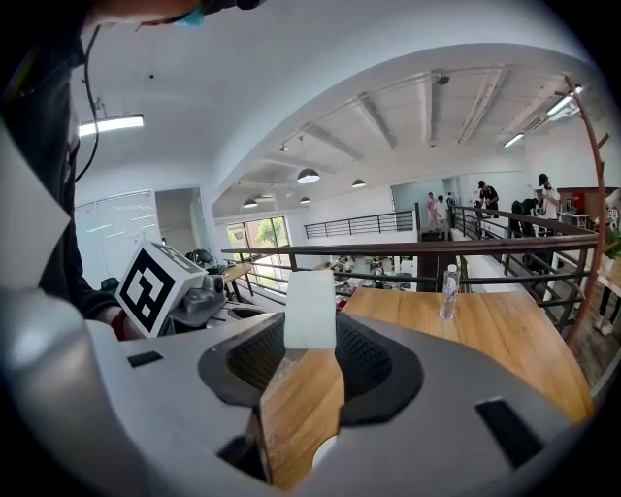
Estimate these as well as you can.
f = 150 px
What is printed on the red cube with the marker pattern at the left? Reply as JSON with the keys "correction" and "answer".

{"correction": "The cube is white, not red.", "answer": "It has a black and white square marker pattern on it."}

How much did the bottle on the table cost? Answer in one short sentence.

I can't tell the bottle's price from what I see.

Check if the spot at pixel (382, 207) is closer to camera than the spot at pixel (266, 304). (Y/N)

N

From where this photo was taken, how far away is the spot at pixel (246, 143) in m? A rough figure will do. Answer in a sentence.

I'd say 1.4 meters.

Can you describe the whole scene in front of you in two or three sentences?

I'm at a wooden table beside a dark railing, in a bright, white-walled space that overlooks a lower floor. A pale block is between my gripper's jaws, a bottle stands on the table, and someone in dark clothing is close by on the left. Several other people are in the background on the right, and lamps hang from the ceiling.

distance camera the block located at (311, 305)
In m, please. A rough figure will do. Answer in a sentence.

It's roughly 0.1 meters from the lens.

